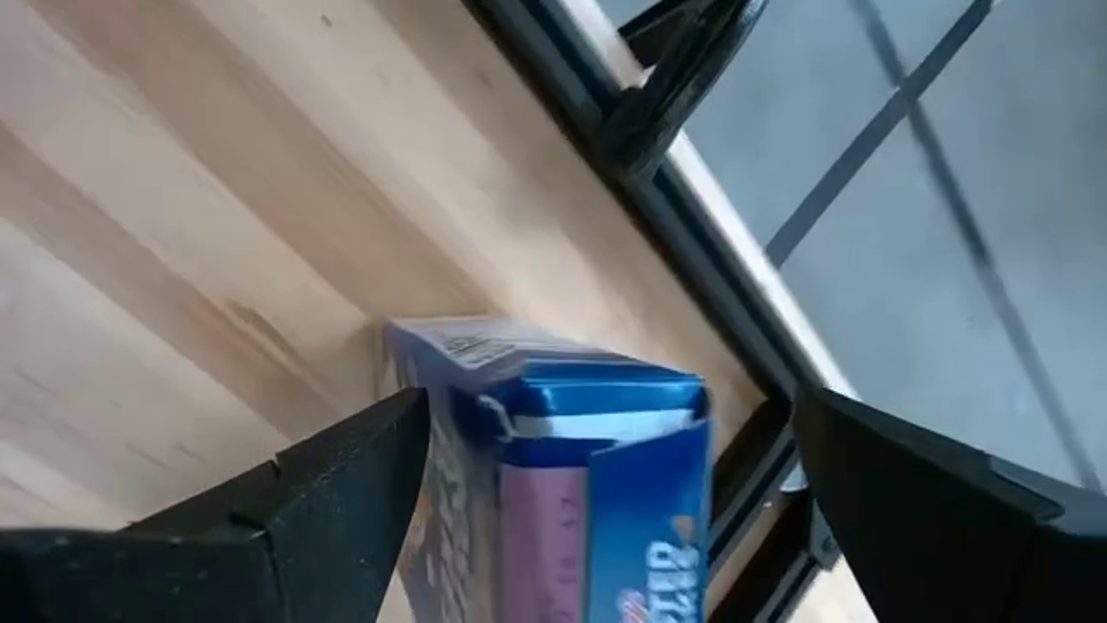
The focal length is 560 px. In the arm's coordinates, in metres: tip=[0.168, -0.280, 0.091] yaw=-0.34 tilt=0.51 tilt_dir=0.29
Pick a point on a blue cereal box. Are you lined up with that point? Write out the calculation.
Blue cereal box: at (554, 468)
Spot straight below the gripper: (621, 406)
Gap right in the picture ≈ -0.022 m
Gap up in the picture ≈ -0.003 m
Picture right, in the arm's axes = (cos(yaw), sin(yaw)) = (cos(-0.34), sin(-0.34)) = (0.943, -0.333)
Picture up, in the arm's axes = (-sin(yaw), cos(yaw)) = (0.333, 0.943)
Move = gap right * picture right + gap up * picture up = -0.022 * (0.943, -0.333) + (-0.003) * (0.333, 0.943) = (-0.022, 0.004) m
Goal = tip + move = (0.168, -0.280) + (-0.022, 0.004) = (0.146, -0.276) m
Length of the move = sqrt((-0.022)^2 + 0.004^2) = 0.022 m
Lined up (within 0.02 m)? 0.022 >= 0.02, so no
